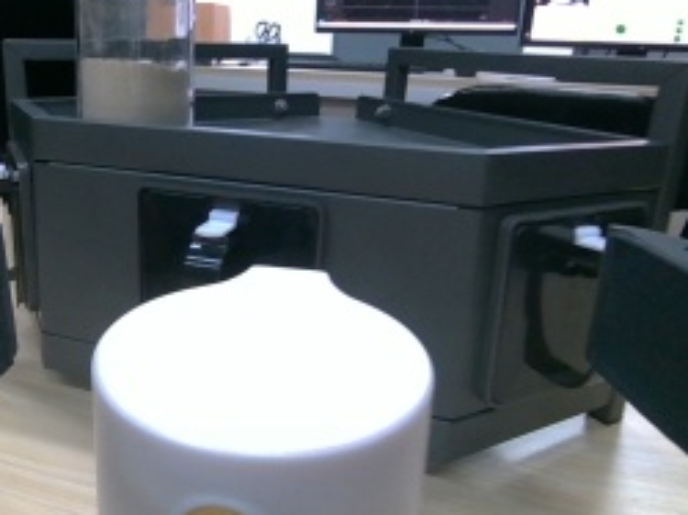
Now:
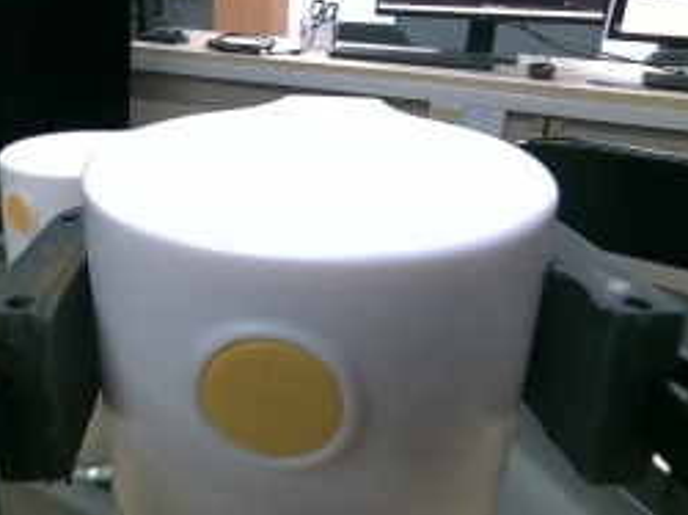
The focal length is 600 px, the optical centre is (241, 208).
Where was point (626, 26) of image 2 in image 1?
[534, 33]
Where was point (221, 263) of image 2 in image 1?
moved
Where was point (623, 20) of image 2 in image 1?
[531, 28]
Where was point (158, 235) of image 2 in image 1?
moved
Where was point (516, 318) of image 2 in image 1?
on the gripper
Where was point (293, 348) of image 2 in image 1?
moved
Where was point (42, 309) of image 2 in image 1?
on the gripper
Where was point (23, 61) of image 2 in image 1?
out of view
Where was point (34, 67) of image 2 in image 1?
out of view
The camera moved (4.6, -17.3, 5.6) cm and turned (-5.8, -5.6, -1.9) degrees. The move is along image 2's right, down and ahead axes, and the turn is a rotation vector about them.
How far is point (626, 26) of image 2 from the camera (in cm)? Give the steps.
Same point in image 1: (534, 33)
Lens distortion: small
Corrected for the turn = (534, 33) rotated by (5.8, 5.6, 1.9) degrees = (631, -36)
Shift in y = -36 - 26 = -62 px
Pixels from centre = -36 - 208 = -244 px
Depth = (focal length * move down - pixels from centre * move ahead) / shift = (600 * (-17.3) - (-244) * 5.6) / (-62) = (-10380 - (-1366.4)) / (-62) = -9013.6 / (-62) = 145.4 cm
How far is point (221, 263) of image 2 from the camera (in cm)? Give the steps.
Same point in image 1: it moved, so can't triangulate
Depth: about 6.0 cm
